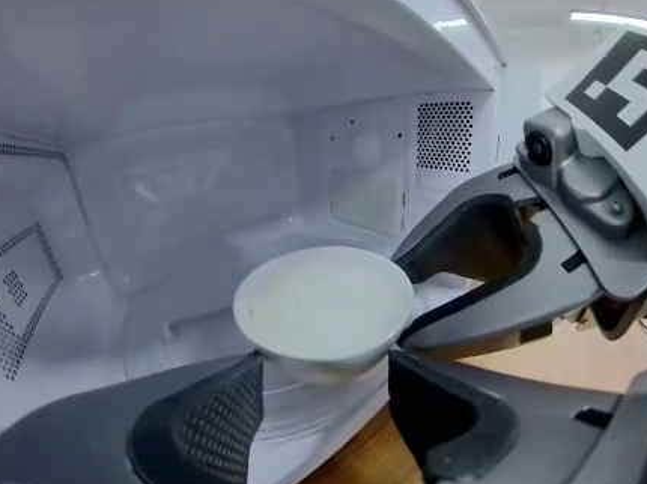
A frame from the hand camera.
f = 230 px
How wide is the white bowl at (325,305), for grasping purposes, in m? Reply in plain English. Best guess: 0.084 m.
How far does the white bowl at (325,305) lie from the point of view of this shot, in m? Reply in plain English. Around 0.111 m.
